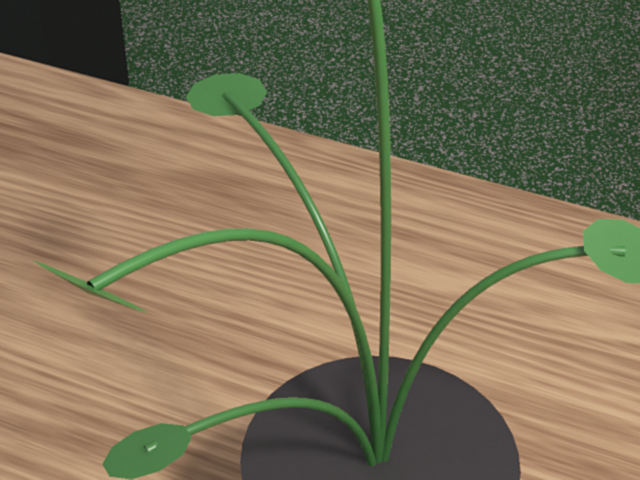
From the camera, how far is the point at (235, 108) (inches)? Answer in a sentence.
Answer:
I'd say 20.3 in.
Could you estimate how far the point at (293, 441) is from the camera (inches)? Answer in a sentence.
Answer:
That's 21.2 in.
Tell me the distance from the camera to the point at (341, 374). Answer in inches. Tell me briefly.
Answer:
Depth: 22.4 in.
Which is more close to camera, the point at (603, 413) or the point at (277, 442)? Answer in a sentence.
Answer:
I'd say the point at (277, 442).
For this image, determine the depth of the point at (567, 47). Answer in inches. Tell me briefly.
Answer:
83.5 in.
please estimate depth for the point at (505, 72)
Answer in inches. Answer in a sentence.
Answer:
The depth is 81.1 in.
